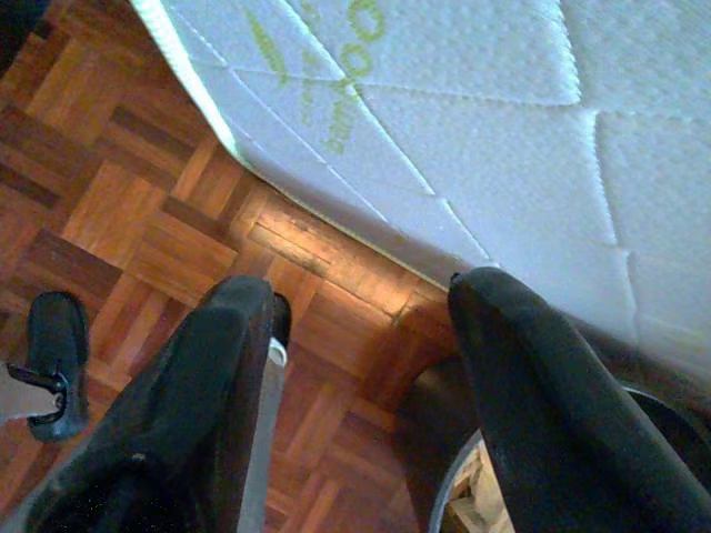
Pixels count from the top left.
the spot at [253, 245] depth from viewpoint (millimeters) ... 669
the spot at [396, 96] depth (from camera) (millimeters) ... 181
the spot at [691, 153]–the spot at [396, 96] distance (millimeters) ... 103
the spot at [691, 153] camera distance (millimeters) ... 128
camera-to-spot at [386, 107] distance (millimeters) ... 193
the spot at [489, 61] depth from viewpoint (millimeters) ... 135
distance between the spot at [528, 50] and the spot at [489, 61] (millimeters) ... 14
